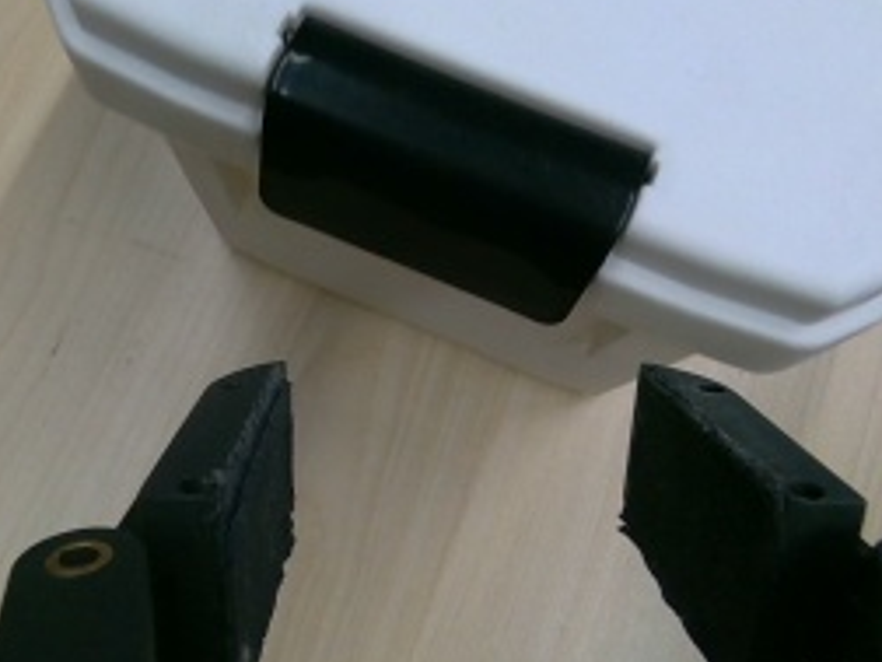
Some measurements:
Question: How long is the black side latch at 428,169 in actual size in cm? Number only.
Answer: 6.6

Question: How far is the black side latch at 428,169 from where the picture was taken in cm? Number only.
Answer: 13.5

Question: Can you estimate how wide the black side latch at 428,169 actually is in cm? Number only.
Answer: 3.5

